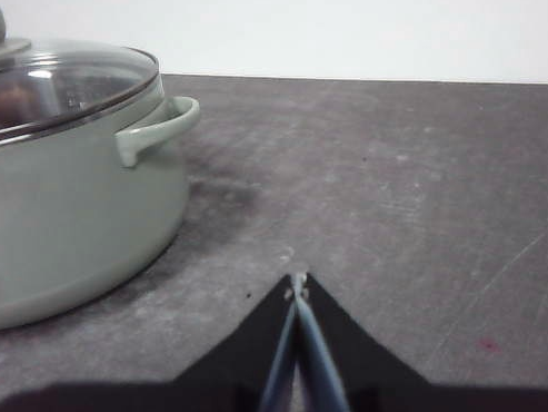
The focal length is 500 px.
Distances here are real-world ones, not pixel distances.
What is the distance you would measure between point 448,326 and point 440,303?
0.070 ft

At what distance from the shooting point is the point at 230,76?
33.80 inches

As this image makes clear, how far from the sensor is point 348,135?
591 millimetres

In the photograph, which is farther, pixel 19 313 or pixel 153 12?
pixel 153 12

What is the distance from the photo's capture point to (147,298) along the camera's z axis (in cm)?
36.4

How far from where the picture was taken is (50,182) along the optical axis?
29.6 cm

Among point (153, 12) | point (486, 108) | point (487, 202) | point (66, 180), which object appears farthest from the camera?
point (153, 12)

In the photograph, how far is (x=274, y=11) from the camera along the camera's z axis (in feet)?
2.534

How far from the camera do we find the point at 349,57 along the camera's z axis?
2.516 ft

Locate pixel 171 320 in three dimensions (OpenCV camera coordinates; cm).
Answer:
(-6.8, 7.6, 34.2)

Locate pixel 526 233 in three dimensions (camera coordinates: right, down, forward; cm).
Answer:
(19.7, 2.1, 38.6)

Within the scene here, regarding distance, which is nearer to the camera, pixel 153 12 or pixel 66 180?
pixel 66 180

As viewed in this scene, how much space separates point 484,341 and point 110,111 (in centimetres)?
26.7

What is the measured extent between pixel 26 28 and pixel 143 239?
0.795m

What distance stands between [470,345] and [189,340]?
172 mm

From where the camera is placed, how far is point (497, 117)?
59.3 cm

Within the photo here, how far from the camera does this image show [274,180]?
50.4cm

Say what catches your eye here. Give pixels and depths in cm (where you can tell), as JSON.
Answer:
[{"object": "lid", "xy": [68, 80]}, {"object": "pot", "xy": [68, 226], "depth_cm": 31.0}, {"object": "egg", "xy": [7, 104]}]
